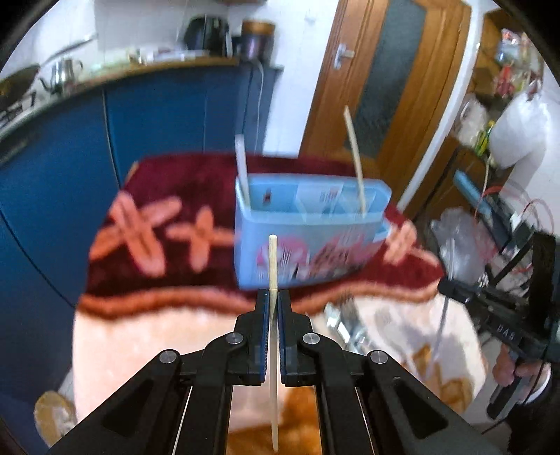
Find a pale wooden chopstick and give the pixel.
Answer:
(273, 259)

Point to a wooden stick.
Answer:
(355,158)

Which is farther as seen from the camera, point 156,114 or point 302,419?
point 156,114

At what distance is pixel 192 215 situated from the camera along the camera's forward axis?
11.93 inches

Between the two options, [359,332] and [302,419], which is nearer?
[302,419]

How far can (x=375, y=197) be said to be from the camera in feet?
0.885

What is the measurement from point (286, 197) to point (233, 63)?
2.915ft

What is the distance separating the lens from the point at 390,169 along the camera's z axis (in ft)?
4.421

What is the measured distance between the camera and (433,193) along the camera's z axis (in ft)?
1.907

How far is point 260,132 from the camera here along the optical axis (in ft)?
4.760

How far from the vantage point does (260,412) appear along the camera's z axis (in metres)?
0.153

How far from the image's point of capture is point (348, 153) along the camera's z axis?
4.524ft

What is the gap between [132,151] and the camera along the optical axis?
0.539 m

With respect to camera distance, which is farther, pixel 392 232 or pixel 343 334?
pixel 392 232

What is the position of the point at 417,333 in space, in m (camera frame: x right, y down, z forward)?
(0.198, 0.131, 0.232)

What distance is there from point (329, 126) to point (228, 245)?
4.353ft

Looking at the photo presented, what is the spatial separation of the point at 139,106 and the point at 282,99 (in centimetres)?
114.9

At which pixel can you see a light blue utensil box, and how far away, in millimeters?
[308, 252], 216 millimeters

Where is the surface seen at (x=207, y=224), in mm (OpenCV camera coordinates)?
(-97, -22, 298)

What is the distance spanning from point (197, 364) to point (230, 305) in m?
0.166

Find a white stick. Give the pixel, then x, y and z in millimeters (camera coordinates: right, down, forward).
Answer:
(242,175), at (-31, -60, 196)
